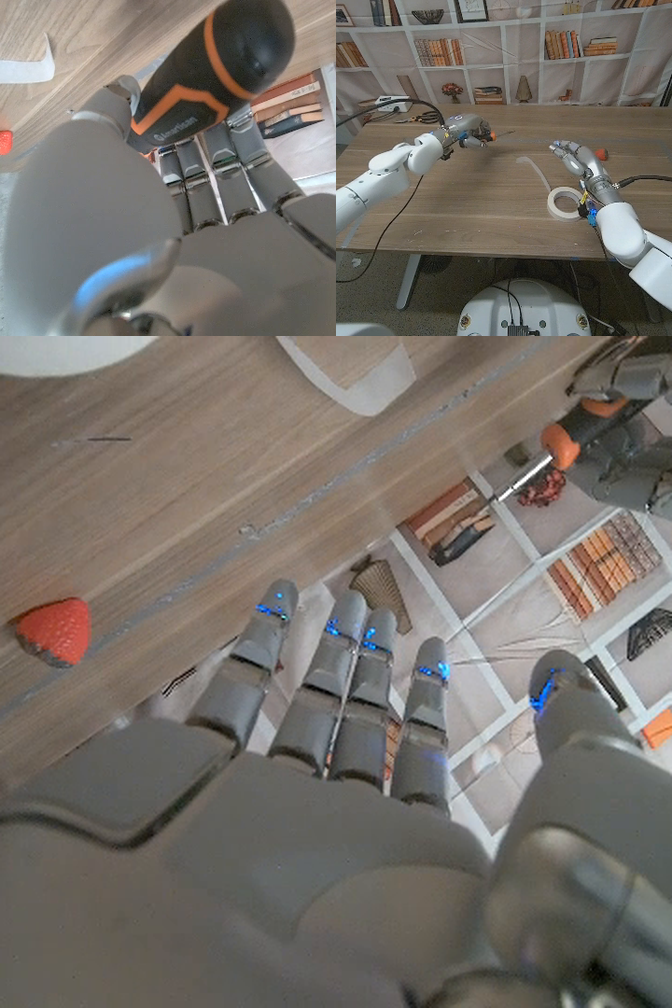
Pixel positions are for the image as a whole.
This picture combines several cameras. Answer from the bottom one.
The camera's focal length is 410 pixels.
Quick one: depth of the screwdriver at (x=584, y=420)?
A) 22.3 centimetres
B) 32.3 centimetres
B

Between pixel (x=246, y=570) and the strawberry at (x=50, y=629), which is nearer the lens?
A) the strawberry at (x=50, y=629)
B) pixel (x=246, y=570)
A

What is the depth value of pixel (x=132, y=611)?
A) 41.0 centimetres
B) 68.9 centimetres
A

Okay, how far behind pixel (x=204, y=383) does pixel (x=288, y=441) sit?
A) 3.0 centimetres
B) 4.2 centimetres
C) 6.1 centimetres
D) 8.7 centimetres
D

